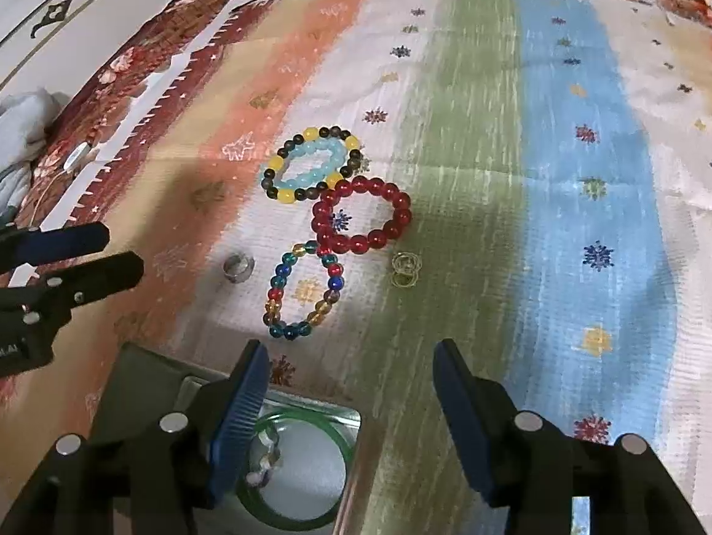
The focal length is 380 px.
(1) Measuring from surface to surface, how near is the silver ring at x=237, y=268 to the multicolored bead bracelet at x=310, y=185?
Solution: About 5.5 cm
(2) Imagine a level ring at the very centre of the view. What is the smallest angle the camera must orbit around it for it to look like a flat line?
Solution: About 60 degrees
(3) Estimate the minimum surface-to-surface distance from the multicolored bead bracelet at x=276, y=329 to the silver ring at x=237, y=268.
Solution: About 2.2 cm
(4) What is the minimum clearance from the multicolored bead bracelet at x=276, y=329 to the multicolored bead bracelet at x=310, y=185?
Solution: About 4.3 cm
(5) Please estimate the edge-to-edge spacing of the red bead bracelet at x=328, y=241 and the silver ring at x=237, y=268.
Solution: About 5.1 cm
